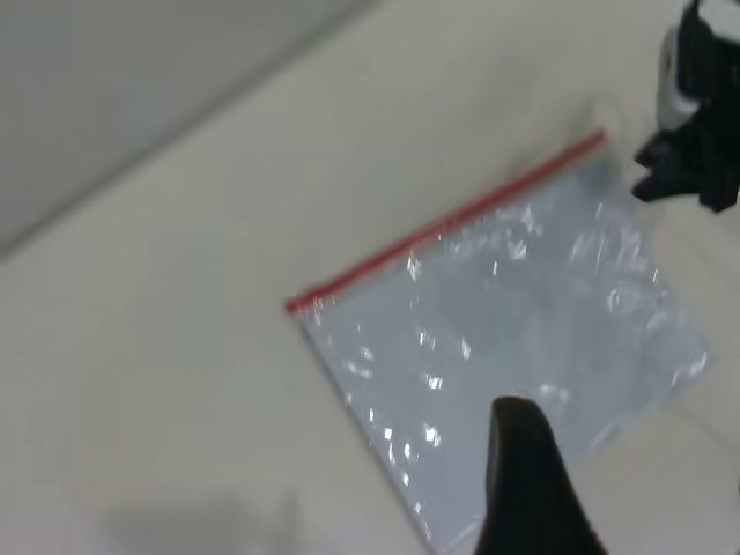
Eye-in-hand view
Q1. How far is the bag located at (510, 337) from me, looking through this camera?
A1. 62.6 centimetres

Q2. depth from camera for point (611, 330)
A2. 61.2 centimetres

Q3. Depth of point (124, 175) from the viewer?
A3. 61.4 centimetres

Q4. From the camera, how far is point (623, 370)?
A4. 60.5 centimetres

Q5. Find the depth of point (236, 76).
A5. 60.6 centimetres

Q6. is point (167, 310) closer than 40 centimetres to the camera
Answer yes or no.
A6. no

